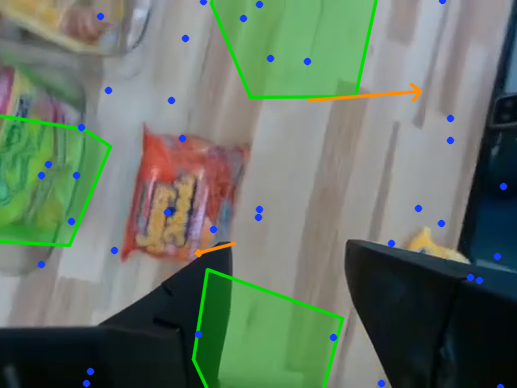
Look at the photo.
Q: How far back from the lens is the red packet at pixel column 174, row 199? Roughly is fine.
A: 36 centimetres
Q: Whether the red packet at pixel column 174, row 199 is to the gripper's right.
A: No
